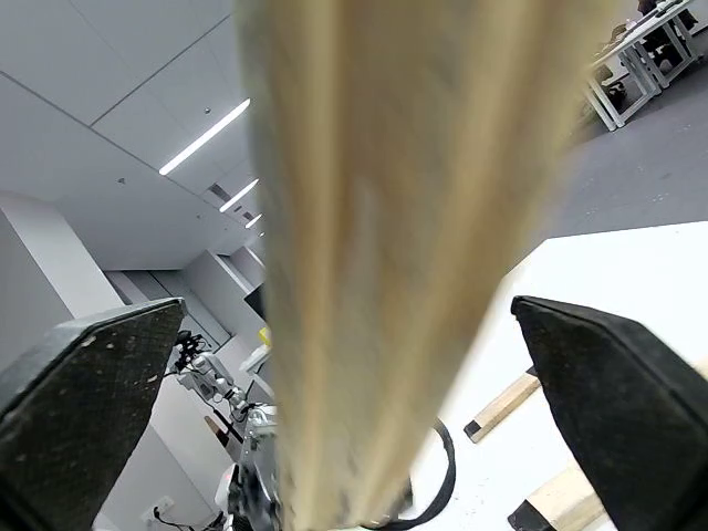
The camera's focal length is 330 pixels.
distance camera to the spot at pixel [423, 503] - 40 cm
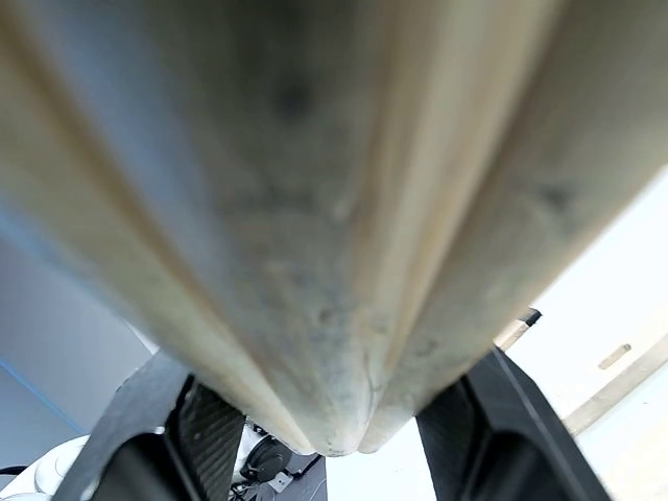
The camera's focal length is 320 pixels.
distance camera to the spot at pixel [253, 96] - 4 cm
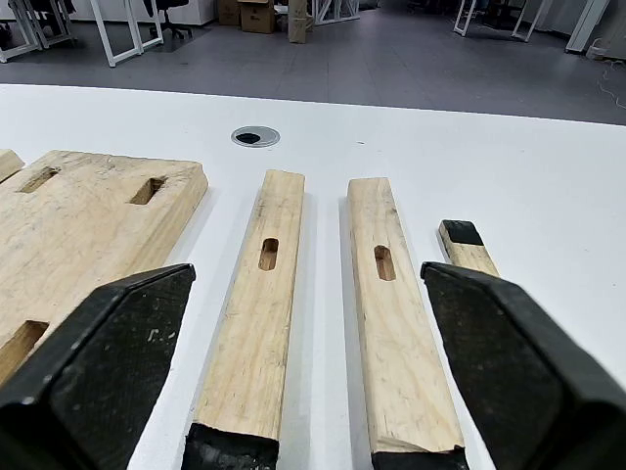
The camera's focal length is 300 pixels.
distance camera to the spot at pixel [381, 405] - 12 cm
